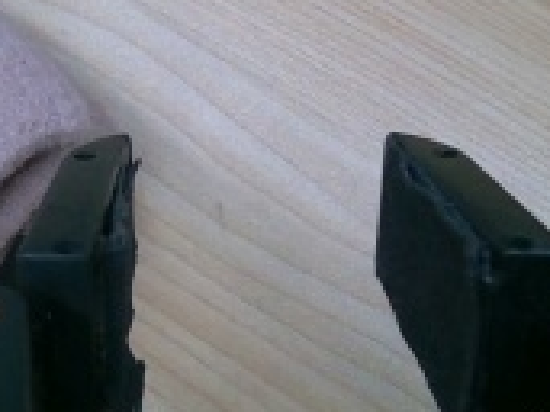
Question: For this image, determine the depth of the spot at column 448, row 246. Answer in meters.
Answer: 0.083 m

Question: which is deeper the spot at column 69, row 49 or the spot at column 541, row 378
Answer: the spot at column 69, row 49

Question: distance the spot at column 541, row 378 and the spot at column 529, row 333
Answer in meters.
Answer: 0.006 m

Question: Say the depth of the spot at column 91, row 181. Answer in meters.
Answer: 0.088 m

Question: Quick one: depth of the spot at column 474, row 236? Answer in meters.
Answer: 0.078 m

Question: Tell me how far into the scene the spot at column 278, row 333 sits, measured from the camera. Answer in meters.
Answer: 0.179 m

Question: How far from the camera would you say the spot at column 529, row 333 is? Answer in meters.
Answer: 0.077 m

